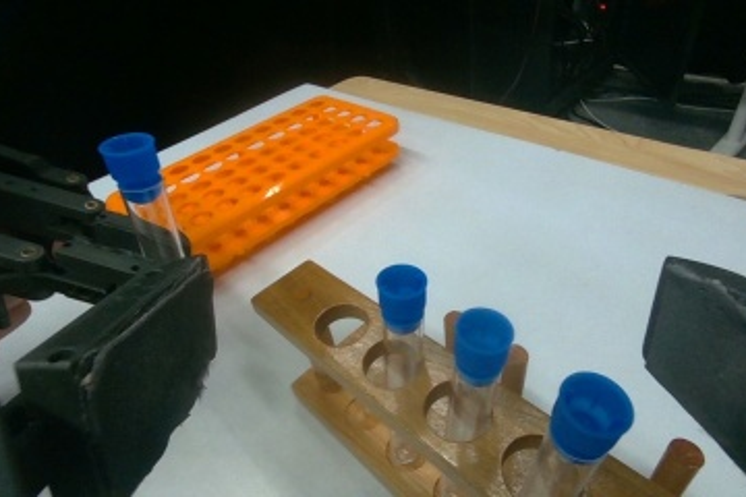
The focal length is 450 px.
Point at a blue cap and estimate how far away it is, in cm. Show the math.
Pixel: (591, 417)
Opposite edges: (557, 444), (616, 386)
Size in pixels = sqrt((616 - 557)**2 + (444 - 386)**2) = 83 px
Physical size ~ 2.0 cm
Depth = focal length * physical size / size in pixels = 450 * 2.0 / 83 = 10.8 cm
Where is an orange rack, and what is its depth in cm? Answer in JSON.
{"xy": [249, 185], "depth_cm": 36.2}
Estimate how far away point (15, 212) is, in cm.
18.7
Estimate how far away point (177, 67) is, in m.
1.027
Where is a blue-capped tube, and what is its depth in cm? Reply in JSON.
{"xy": [129, 150], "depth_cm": 14.6}
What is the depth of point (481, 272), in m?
0.318
